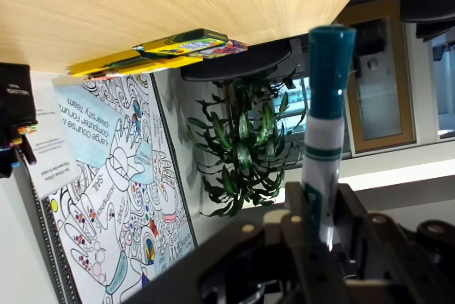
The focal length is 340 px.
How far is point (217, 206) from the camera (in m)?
2.800
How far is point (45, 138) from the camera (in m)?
0.865
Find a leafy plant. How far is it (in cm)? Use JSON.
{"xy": [243, 139], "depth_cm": 231.7}
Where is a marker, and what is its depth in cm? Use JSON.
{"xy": [331, 37], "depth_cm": 12.2}
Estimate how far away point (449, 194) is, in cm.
323.1
